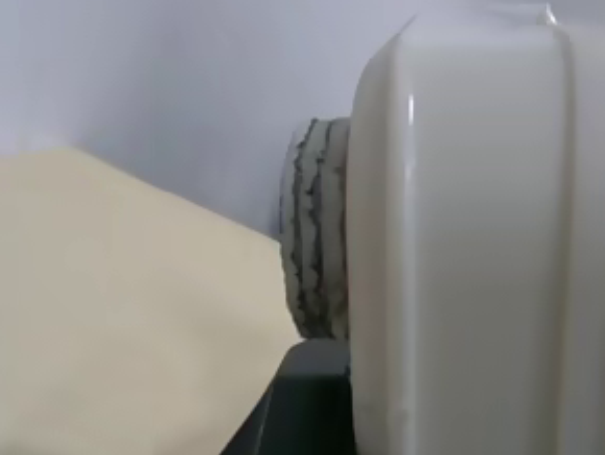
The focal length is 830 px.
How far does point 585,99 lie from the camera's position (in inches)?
2.47

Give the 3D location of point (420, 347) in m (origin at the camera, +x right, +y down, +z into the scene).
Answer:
(0.009, 0.009, 0.062)

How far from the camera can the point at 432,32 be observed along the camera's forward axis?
0.222 feet

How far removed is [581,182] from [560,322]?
0.036 ft

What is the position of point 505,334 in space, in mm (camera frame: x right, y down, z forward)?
(15, 8, 61)

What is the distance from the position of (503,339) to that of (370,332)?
0.034ft

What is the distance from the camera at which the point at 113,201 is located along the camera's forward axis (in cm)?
77.5

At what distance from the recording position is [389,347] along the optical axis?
62 millimetres

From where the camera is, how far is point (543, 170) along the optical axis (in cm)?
6.2

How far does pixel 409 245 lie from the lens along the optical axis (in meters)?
0.063

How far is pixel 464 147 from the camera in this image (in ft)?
0.208

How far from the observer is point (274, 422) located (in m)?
0.068

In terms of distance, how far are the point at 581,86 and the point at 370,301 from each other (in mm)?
24

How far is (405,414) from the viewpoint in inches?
2.43

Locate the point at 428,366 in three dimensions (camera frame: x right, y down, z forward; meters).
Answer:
(0.010, 0.011, 0.061)
